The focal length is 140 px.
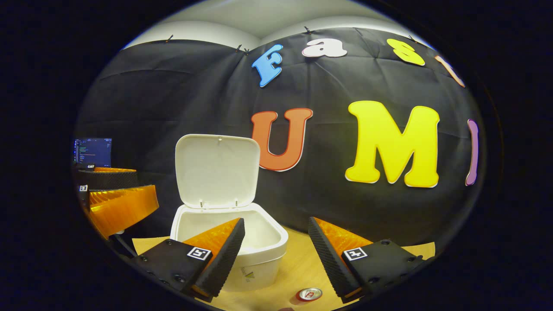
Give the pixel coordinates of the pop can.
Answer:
(309, 294)

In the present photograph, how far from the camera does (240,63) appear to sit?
0.87 metres

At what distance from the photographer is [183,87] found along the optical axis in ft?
2.19

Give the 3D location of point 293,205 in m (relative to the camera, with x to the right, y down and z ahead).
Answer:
(0.065, 0.222, 0.554)

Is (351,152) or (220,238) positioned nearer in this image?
(220,238)

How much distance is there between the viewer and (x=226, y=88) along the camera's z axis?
864 mm

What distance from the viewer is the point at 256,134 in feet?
2.33

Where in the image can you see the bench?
[298, 268]

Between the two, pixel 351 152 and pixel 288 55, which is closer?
pixel 351 152

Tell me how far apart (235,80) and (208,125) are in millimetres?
449

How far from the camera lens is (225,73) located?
840mm

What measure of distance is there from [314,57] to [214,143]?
0.70 meters

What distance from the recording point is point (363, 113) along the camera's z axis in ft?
1.32

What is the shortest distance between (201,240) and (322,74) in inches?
28.32

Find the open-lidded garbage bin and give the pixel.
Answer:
(259, 255)

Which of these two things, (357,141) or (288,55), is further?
(288,55)

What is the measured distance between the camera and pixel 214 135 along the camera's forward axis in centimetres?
28.5

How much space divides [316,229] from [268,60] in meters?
1.07

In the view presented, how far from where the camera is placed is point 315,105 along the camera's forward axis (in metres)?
0.52

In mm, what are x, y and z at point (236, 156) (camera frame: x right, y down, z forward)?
(-102, -7, 321)
